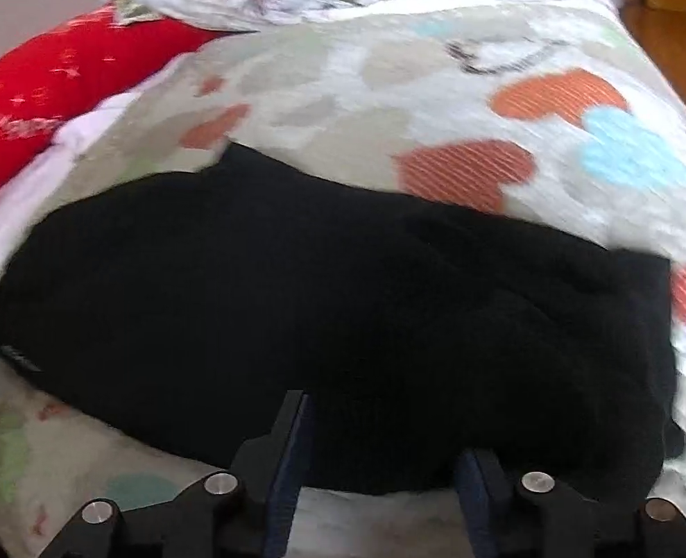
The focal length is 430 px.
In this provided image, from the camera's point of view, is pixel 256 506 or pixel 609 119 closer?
pixel 256 506

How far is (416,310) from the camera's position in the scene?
0.600 feet

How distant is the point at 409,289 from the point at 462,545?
0.374 feet

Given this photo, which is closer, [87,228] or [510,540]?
[510,540]

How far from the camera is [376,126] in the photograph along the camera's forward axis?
32.3cm

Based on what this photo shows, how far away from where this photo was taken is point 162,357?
223 millimetres

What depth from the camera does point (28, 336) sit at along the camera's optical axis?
276 mm

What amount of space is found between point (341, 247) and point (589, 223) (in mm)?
142

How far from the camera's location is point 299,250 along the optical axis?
23.6 centimetres

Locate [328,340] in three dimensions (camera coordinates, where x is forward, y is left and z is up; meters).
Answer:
(0.195, 0.007, -0.028)

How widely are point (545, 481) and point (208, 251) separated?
0.232 metres

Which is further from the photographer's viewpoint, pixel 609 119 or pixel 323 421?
pixel 609 119

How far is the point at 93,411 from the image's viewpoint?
222mm

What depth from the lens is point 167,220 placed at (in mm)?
295

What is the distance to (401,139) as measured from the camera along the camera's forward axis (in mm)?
302

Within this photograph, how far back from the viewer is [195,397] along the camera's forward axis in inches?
7.91

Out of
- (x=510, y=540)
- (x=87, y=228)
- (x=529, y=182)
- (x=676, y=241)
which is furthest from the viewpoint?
(x=87, y=228)

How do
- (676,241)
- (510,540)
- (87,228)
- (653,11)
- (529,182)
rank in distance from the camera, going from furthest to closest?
(653,11)
(87,228)
(529,182)
(676,241)
(510,540)

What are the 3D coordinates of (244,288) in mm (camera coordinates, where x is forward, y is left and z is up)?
(230, 54, -5)

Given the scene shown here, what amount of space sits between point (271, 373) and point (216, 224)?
0.405ft

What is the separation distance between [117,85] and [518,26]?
739 millimetres

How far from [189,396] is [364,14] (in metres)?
0.620

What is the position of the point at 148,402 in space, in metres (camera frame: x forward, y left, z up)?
(0.208, 0.106, -0.065)
